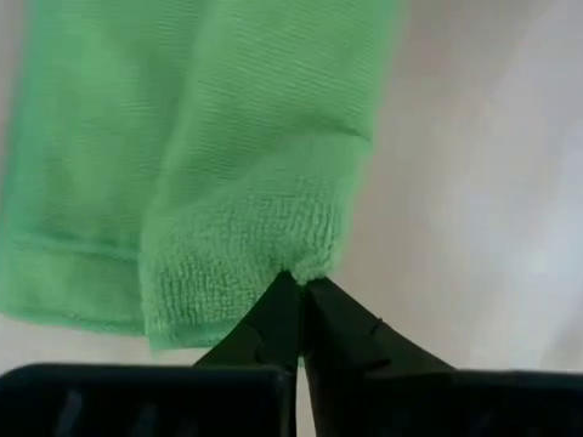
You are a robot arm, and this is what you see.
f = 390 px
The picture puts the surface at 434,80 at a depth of 0.157 meters.
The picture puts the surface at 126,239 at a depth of 0.128 meters.
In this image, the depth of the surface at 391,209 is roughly 0.157 meters.
